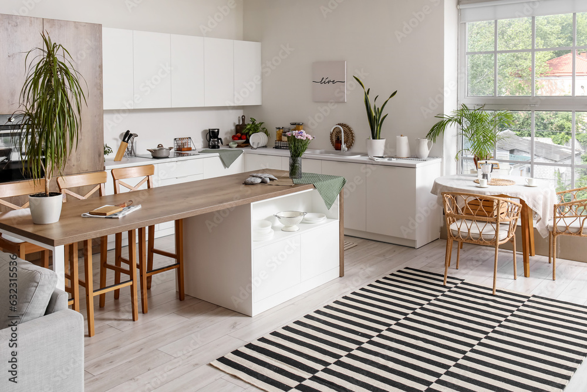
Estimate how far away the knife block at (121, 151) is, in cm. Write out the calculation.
Opposite edges: (125, 141), (117, 161)
Actual size ≈ 21.9 cm
Size in the image = sqrt((125 - 117)^2 + (161 - 141)^2) = 22 px
Focal length ≈ 530 px
Distance = focal length * actual size / size in the image = 530 * 21.9 / 22 = 527.6 cm
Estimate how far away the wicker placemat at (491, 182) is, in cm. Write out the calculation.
Opposite edges: (473, 181), (515, 181)
Actual size ≈ 37.2 cm
Size in the image = 515 - 473 = 42 px
Distance = focal length * actual size / size in the image = 530 * 37.2 / 42 = 469.4 cm
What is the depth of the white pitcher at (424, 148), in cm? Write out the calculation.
Opposite edges: (424, 138), (424, 158)
Actual size ≈ 21.9 cm
Size in the image = 158 - 138 = 20 px
Distance = focal length * actual size / size in the image = 530 * 21.9 / 20 = 580.4 cm
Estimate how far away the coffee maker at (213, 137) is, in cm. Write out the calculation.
Opposite edges: (214, 128), (214, 148)
Actual size ≈ 26.3 cm
Size in the image = 148 - 128 = 20 px
Distance = focal length * actual size / size in the image = 530 * 26.3 / 20 = 697.0 cm
